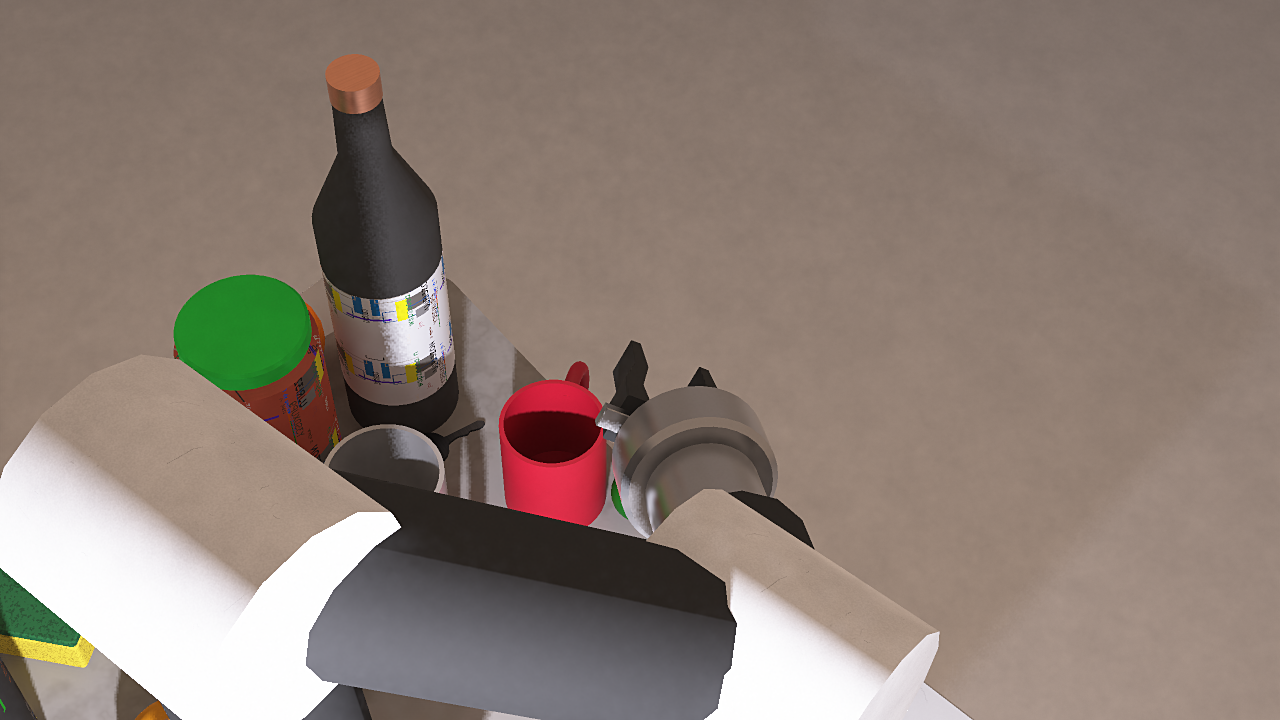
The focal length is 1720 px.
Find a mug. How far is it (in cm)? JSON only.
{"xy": [554, 437], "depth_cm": 114.6}
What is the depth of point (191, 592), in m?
0.59
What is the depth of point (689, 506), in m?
0.73
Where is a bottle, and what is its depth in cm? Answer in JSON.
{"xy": [383, 264], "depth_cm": 102.4}
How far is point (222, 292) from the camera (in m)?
1.05
